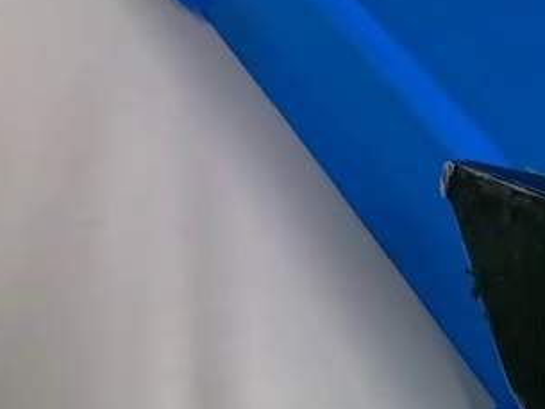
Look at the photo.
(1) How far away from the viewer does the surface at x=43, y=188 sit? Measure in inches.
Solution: 9.9 inches
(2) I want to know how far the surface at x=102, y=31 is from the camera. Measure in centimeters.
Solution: 29.4 centimeters
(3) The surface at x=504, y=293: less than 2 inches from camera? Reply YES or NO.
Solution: NO
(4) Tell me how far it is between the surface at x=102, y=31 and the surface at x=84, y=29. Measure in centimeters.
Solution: 0.8 centimeters
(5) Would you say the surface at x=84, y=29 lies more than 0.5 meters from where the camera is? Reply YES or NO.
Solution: NO
